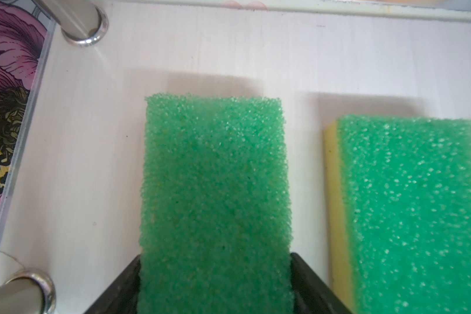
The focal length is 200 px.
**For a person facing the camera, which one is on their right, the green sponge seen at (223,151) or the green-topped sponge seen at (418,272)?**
the green sponge

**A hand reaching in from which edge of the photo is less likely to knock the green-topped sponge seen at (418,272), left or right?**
left

